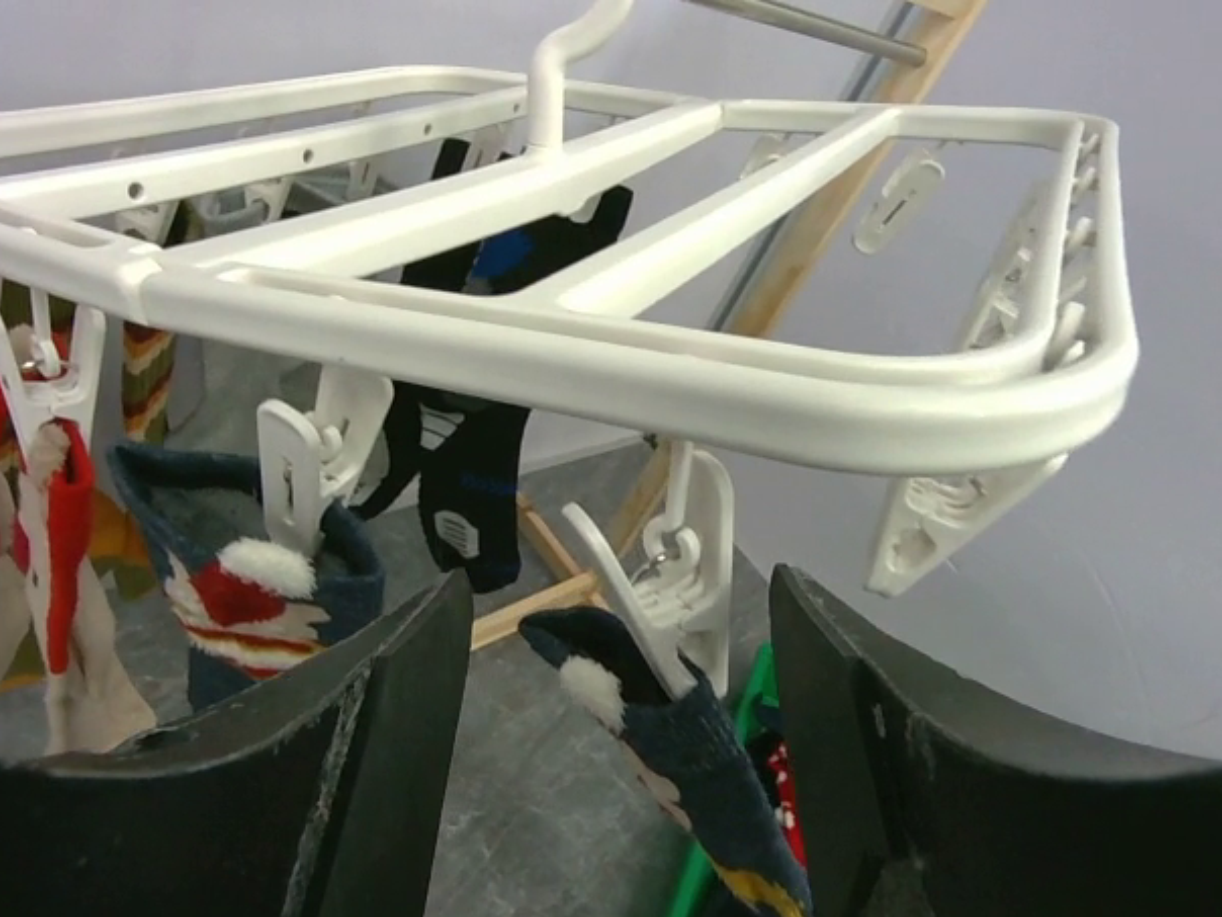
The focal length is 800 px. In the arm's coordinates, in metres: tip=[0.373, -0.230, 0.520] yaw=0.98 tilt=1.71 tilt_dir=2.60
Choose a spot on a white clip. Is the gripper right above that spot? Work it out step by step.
White clip: at (672, 608)
Spot straight below the gripper: (619, 587)
Error right in the picture ≈ 0.020 m
Error up in the picture ≈ 0.015 m (measured in the arm's xy plane; from this camera angle, the point appears below the landing spot)
Picture right, in the arm's axes = (cos(yaw), sin(yaw)) = (cos(0.98), sin(0.98)) = (0.557, 0.830)
Picture up, in the arm's axes = (-sin(yaw), cos(yaw)) = (-0.830, 0.557)
Move = error right × picture right + error up × picture up = 0.020 × (0.557, 0.830) + 0.015 × (-0.830, 0.557) = (-0.001, 0.025) m
Goal = tip + move = (0.373, -0.230) + (-0.001, 0.025) = (0.372, -0.205) m
Length of the move = √((-0.001)² + 0.025²) = 0.025 m
Lined up (within 0.02 m)? 0.025 ≥ 0.02, so no
